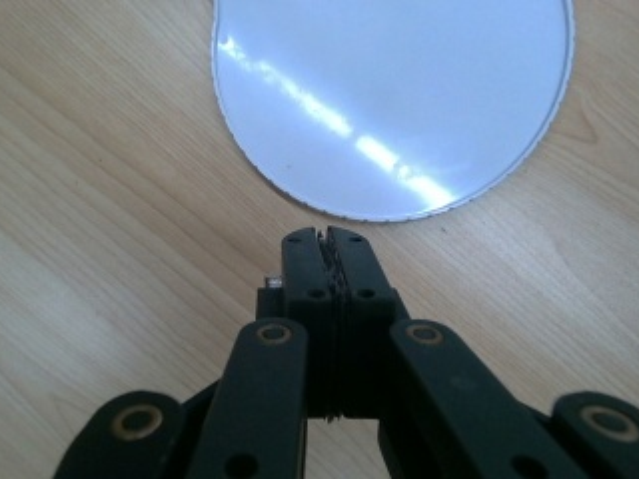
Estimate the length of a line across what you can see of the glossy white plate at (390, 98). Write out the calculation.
Real size ≈ 15.7 cm
Opposite edges: (222, 110), (556, 110)
Size in pixels = 556 - 222 = 334 px
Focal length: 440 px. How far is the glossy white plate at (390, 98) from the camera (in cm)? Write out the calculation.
Depth = focal length * real size / size in pixels = 440 * 15.7 / 334 = 20.7 cm
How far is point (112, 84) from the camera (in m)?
0.24
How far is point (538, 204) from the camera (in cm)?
21.2
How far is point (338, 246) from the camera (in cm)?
11.4
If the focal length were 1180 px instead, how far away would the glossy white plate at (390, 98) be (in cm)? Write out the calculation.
Depth = focal length * real size / size in pixels = 1180 * 15.7 / 334 = 55.5 cm
